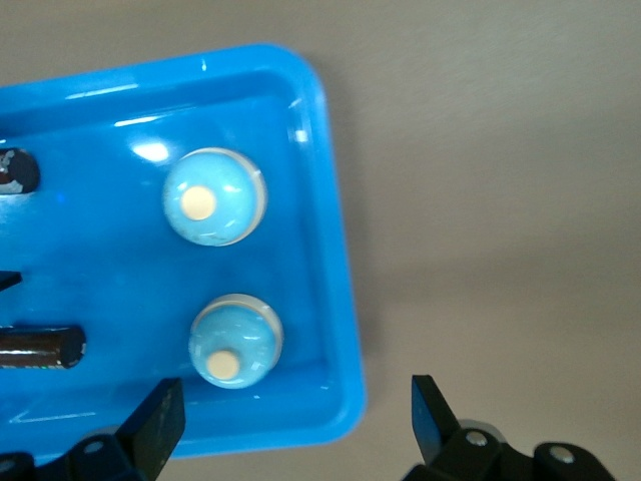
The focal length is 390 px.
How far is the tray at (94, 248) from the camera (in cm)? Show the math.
Real size ≈ 26.4 cm
Opposite edges: (147, 63), (185, 455)
Size in pixels = √((185 − 147)² + (455 − 63)²) = 394 px
Depth = focal length × real size / size in pixels = 390 × 26.4 / 394 = 26.1 cm
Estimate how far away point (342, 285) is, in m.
0.245
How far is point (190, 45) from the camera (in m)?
0.245
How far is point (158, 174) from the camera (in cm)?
26.3
